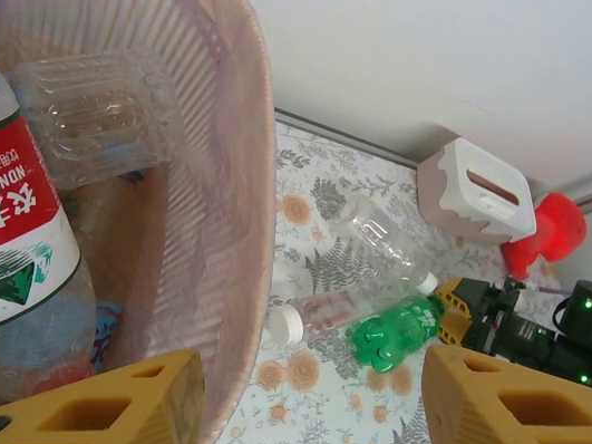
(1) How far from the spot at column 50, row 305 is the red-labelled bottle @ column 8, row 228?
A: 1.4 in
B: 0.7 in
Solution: A: 1.4 in
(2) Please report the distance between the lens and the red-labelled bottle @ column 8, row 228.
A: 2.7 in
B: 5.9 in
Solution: B: 5.9 in
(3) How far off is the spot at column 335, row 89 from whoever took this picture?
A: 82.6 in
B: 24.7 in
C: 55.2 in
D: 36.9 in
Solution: B: 24.7 in
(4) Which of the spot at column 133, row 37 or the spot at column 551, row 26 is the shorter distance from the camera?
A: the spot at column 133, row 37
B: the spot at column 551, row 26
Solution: A: the spot at column 133, row 37
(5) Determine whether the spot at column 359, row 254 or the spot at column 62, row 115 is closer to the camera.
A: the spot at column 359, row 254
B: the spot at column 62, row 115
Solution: B: the spot at column 62, row 115
